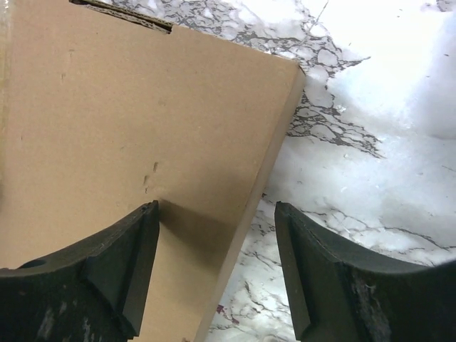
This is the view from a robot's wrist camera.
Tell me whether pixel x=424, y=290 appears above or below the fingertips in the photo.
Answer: below
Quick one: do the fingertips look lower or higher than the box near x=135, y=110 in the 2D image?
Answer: lower
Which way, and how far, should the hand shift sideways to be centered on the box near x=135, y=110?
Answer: left: 4.2 centimetres
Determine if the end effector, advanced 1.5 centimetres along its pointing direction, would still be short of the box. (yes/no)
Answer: yes
